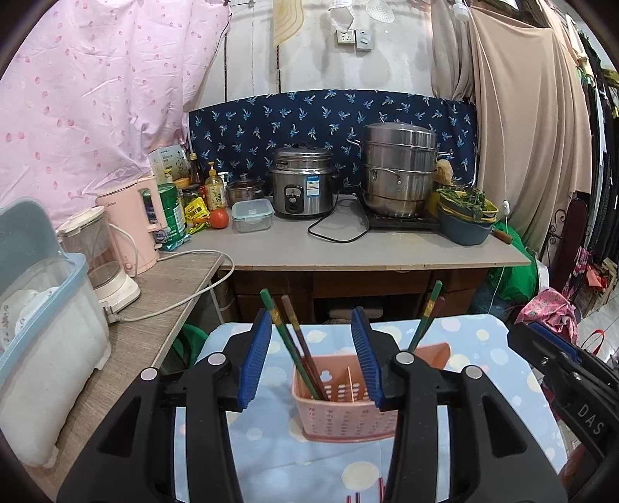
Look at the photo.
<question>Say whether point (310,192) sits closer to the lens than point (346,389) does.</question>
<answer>No.</answer>
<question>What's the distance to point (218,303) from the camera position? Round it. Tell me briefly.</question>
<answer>It's roughly 80 cm from the lens.</answer>
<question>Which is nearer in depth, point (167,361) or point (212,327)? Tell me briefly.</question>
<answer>Should be point (167,361).</answer>
